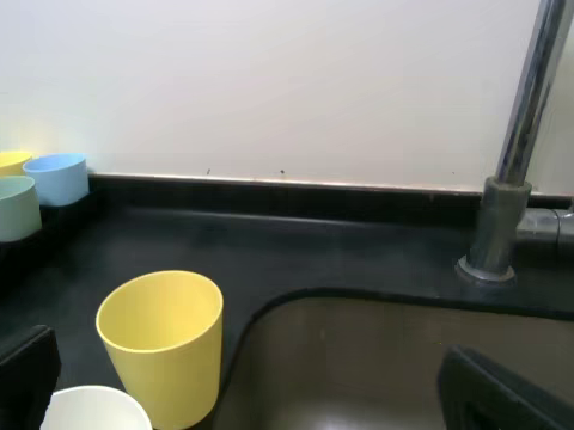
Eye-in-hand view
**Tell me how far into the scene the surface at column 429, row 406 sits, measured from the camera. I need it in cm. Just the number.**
41.9

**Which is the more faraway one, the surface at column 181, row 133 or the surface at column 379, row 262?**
surface at column 181, row 133

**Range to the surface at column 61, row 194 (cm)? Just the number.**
47.0

